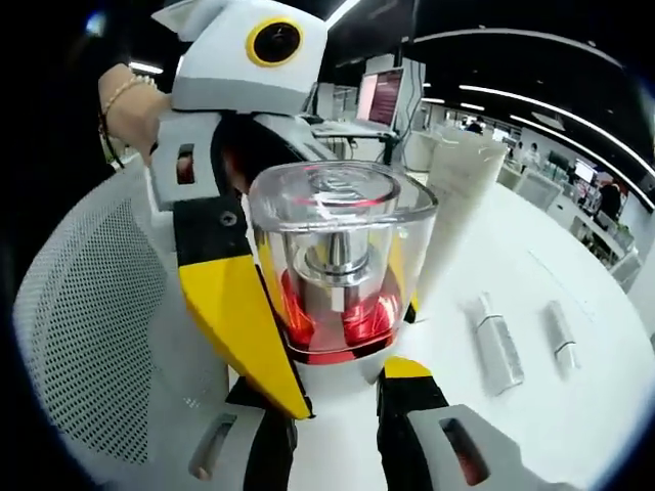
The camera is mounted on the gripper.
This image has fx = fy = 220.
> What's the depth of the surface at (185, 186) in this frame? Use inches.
2.4 inches
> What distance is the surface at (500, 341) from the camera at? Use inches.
6.3 inches
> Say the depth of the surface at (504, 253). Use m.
0.341 meters
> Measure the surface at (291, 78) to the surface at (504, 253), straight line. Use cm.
44.6 centimeters
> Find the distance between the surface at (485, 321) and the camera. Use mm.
186 millimeters
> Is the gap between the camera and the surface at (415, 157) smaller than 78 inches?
no
